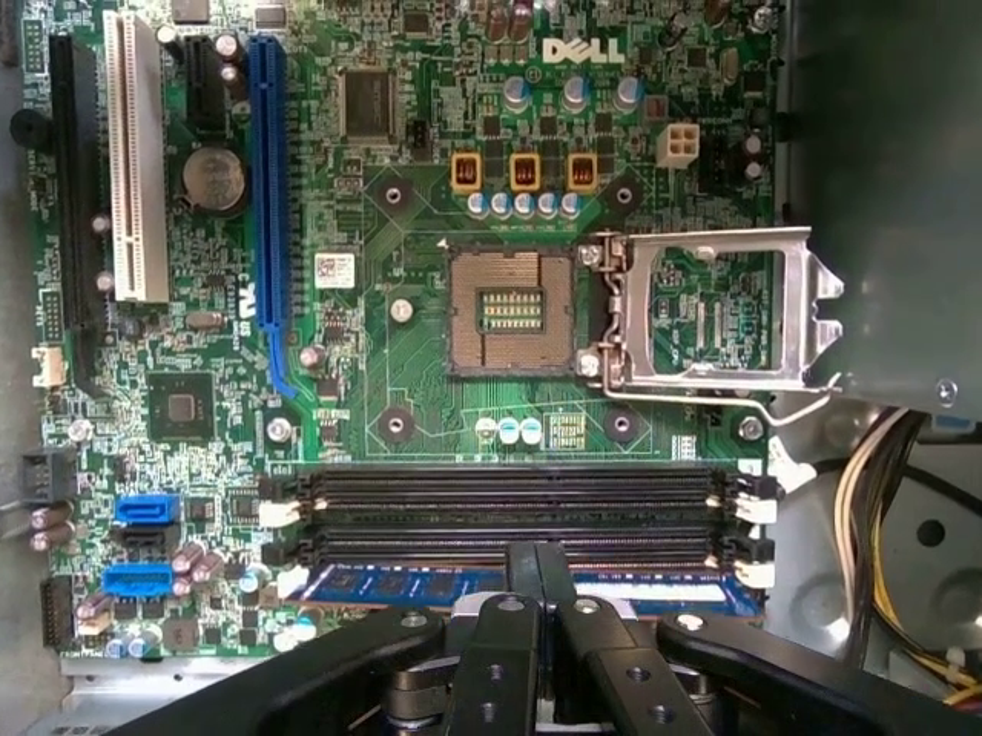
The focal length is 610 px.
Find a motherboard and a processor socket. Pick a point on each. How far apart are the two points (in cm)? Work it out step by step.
Motherboard: at (399, 353), depth ≈ 20.2 cm
Processor socket: at (514, 312), depth ≈ 20.0 cm
Offset across the image ≈ 4.0 cm
Depth offset = 20.2 - 20.0 = 0.2 cm
Straight-line distance = √(offset across the image² + depth offset²) = √(4.0² + 0.2²) = 4.0 cm
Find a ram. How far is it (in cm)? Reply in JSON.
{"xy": [399, 583], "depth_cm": 18.5}
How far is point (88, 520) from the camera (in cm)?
20.6
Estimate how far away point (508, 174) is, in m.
0.196
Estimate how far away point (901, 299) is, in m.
0.150
